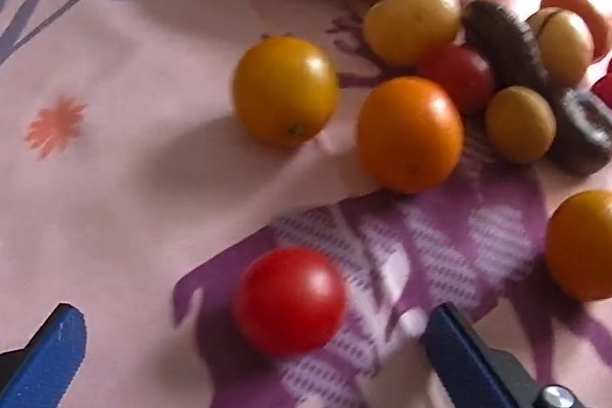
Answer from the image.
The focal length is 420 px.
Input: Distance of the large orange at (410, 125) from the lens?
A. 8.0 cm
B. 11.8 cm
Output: B.
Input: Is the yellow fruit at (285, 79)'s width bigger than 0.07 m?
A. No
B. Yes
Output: A.
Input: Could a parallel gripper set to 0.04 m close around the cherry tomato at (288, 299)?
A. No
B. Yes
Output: B.
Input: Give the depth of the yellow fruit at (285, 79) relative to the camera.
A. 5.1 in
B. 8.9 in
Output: A.
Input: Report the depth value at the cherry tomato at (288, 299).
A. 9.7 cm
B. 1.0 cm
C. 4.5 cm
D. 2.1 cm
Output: A.
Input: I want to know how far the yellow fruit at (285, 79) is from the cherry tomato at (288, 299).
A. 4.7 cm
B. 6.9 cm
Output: B.
